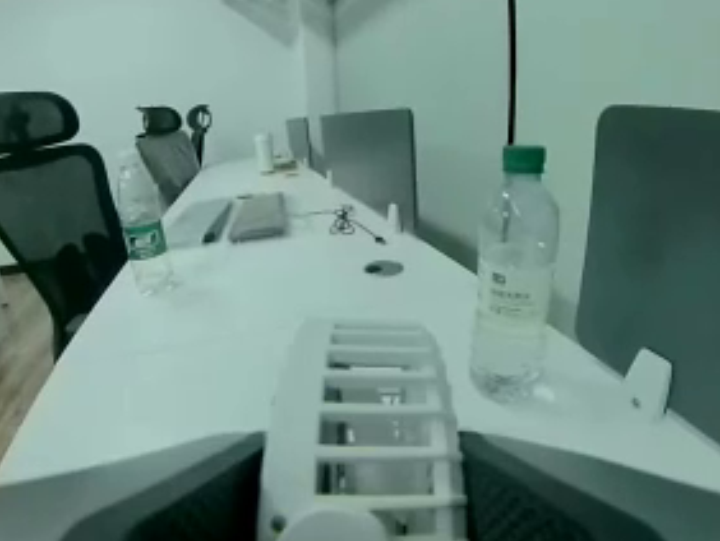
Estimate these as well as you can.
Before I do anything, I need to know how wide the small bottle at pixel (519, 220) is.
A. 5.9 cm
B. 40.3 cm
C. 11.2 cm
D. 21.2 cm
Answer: A
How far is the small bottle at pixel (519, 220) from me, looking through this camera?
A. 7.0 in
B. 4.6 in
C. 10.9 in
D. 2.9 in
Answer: C
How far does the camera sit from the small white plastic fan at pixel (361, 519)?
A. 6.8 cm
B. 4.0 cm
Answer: A
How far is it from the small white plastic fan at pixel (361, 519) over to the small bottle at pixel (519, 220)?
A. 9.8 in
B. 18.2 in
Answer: A
